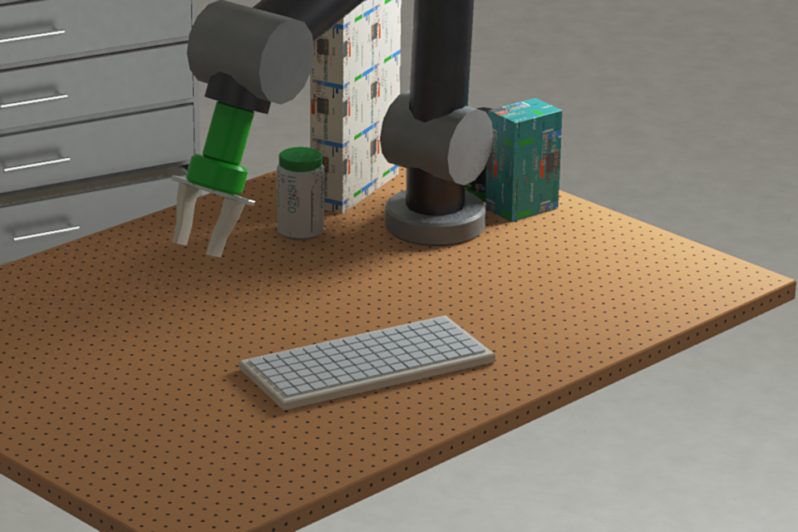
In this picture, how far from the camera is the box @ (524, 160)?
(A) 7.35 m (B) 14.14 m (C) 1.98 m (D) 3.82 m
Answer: D
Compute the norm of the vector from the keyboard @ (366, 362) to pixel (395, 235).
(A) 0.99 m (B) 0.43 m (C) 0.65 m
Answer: B
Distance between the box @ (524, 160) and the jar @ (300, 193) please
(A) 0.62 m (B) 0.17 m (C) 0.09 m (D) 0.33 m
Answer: D
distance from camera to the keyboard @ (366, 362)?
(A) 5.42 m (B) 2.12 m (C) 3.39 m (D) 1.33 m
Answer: C
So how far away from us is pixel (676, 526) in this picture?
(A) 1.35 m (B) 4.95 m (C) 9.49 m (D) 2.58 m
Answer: B
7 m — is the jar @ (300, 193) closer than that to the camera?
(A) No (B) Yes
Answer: B
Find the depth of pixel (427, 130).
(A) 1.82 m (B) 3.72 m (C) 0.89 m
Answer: B
